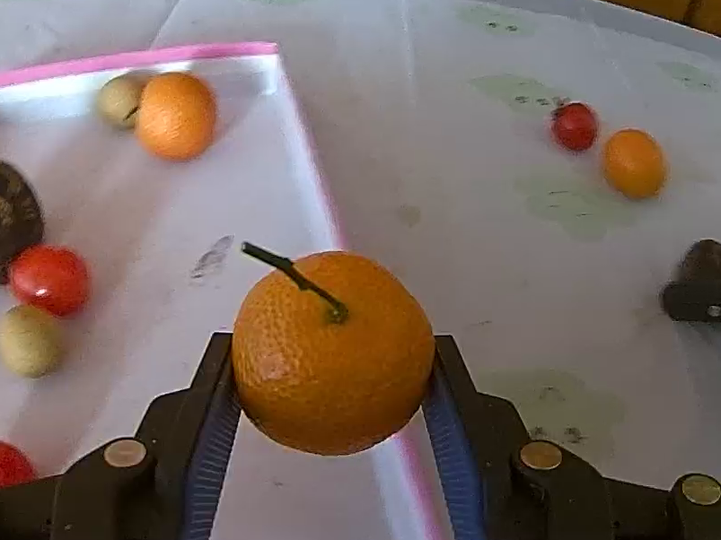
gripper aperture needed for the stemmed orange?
4.0 centimeters.
